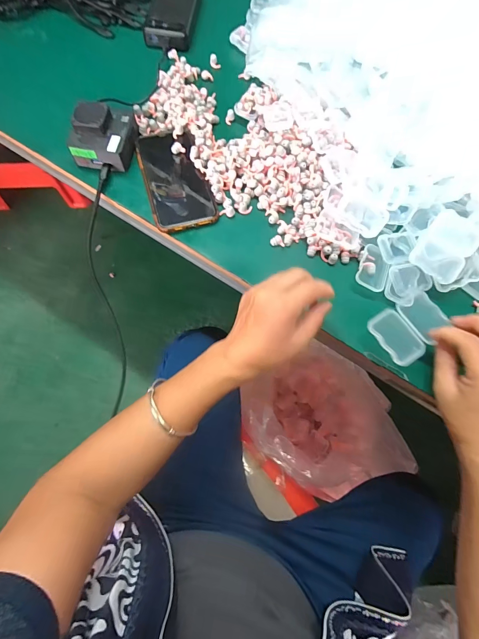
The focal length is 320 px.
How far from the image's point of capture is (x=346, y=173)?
16.00 inches

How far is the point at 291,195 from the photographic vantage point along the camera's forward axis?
1.353 feet

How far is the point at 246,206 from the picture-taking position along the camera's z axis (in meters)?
0.409

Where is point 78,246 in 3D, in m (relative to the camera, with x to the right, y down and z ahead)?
(-0.588, -0.267, 1.163)

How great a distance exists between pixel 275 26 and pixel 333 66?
109mm

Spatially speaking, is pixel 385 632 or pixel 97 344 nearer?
pixel 385 632

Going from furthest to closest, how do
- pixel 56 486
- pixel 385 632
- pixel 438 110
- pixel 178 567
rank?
pixel 438 110
pixel 385 632
pixel 178 567
pixel 56 486

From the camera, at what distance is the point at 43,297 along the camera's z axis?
110.6 centimetres

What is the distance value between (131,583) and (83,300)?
1.024 meters

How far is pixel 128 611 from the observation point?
0.769 feet

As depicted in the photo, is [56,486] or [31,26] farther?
[31,26]

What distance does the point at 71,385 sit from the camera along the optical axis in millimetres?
1130

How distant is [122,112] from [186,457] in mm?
473

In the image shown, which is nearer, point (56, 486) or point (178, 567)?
point (56, 486)

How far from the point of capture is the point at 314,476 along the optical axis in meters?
0.528

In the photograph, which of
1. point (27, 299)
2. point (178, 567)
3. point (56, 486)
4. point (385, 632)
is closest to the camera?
point (56, 486)

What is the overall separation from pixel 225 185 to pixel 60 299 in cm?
93.5

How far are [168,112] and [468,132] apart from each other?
40.9 cm

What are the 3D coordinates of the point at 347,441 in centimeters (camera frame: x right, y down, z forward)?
(26.9, 30.3, 79.1)

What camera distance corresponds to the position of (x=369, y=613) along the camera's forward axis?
373 mm

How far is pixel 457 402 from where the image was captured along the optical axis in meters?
0.301

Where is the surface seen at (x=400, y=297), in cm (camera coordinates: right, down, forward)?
(18.6, -2.5, 36.8)

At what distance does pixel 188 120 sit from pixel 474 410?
1.578 feet
